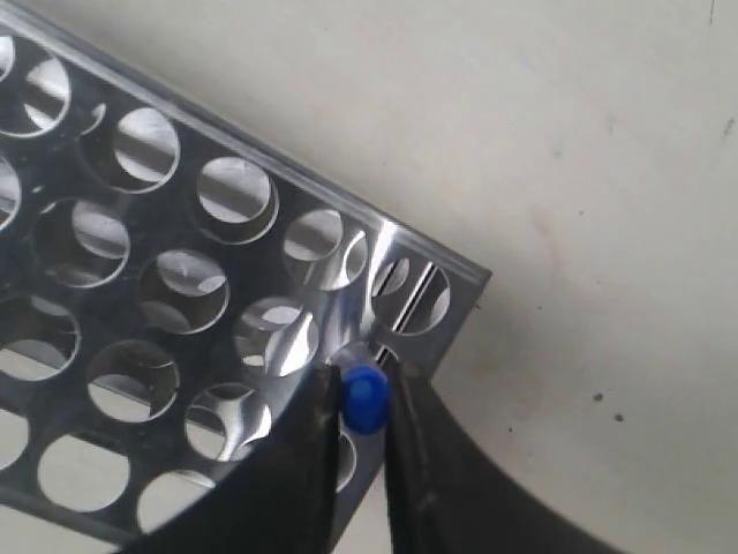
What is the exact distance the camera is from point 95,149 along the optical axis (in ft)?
0.434

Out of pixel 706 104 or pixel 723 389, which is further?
pixel 723 389

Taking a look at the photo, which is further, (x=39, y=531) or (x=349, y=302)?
(x=39, y=531)

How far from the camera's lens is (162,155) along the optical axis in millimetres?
214

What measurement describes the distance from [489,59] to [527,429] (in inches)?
6.55

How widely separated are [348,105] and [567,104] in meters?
0.093

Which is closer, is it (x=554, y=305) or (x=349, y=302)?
(x=349, y=302)

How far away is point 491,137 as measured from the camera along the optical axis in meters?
0.237

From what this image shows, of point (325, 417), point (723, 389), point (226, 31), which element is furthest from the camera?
point (723, 389)

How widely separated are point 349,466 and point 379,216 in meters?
0.070

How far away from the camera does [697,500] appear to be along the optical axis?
29.3 cm

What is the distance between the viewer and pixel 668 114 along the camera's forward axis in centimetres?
25.0

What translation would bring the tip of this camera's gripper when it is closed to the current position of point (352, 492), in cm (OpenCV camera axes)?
(-0.4, 3.4, 3.8)

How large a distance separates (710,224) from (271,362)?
220 millimetres

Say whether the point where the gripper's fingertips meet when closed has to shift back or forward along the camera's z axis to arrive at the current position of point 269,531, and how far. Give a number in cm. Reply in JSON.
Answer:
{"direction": "back", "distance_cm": 5.8}

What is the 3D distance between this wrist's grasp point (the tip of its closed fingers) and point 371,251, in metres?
0.041

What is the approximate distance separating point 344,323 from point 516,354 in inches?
5.29

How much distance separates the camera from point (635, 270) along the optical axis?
26.1cm

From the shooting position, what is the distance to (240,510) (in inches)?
2.63

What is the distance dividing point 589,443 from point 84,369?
9.03 inches

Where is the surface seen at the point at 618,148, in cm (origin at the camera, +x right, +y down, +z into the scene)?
(10.9, -4.6, 24.8)

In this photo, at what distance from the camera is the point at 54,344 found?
0.142 meters

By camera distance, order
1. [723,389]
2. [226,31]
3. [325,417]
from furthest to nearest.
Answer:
1. [723,389]
2. [226,31]
3. [325,417]

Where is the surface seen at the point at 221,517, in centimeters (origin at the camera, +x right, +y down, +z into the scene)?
(-1.6, 3.0, 6.5)

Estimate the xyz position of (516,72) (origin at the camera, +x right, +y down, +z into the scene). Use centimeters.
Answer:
(6.1, -7.4, 23.4)

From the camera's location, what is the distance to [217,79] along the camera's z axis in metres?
0.214

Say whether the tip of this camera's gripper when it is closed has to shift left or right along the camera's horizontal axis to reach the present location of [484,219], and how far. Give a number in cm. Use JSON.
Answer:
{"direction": "right", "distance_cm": 5.1}
